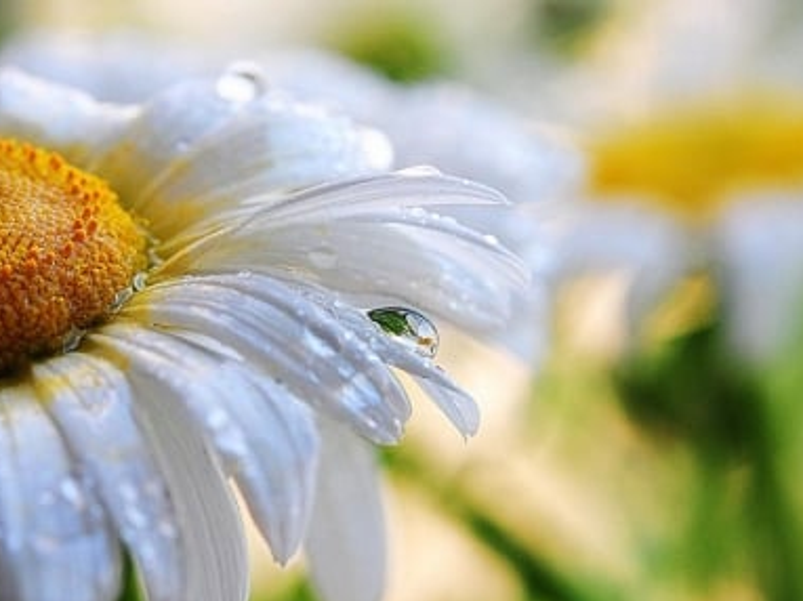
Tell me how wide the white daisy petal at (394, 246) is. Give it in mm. 8 mm
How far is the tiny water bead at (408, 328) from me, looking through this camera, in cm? 15.3 cm
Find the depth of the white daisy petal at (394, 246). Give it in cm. 15.6 cm
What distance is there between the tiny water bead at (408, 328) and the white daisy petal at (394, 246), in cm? 0.6 cm
